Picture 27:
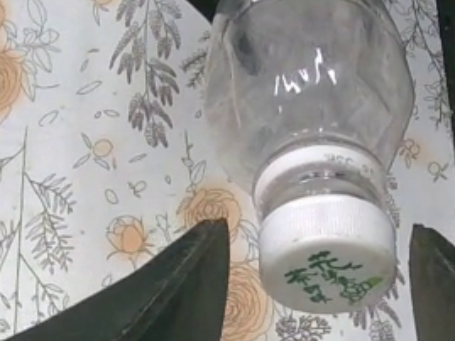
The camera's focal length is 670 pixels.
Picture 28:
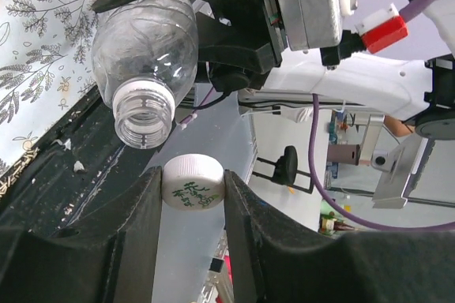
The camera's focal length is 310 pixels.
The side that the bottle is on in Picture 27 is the right.
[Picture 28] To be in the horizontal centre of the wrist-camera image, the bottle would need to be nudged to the right.
